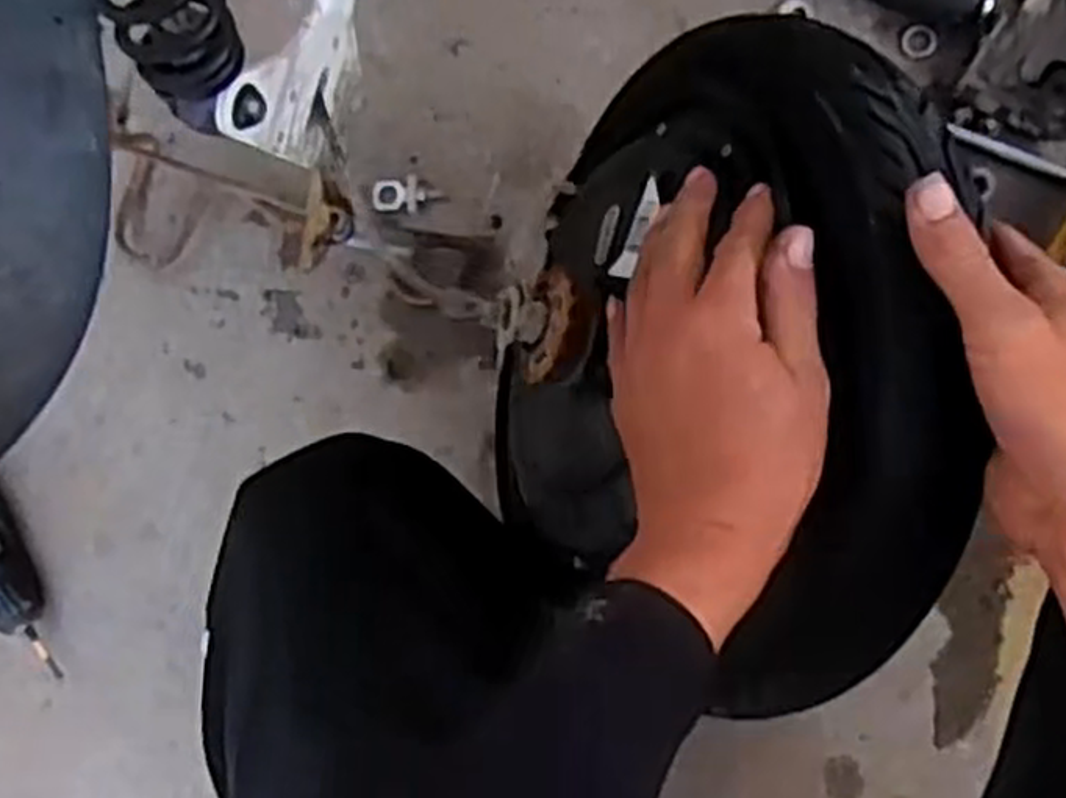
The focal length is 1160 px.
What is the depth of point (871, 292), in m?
0.47
